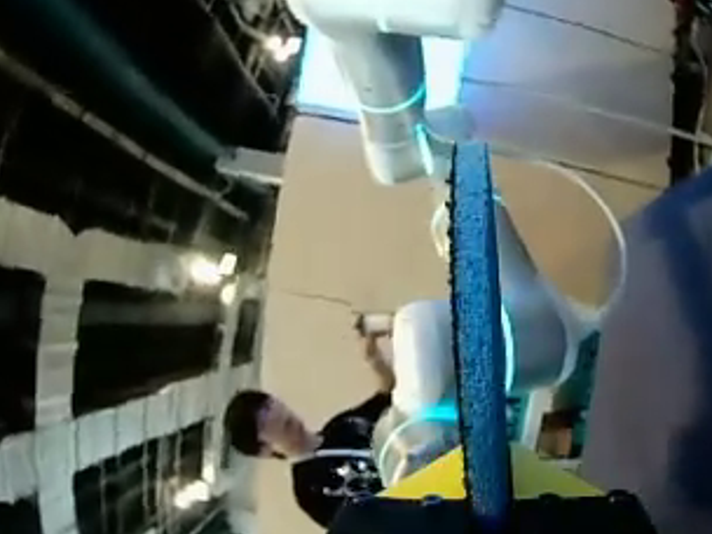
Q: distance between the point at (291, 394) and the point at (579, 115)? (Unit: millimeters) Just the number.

1924

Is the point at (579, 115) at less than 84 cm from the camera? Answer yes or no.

No.

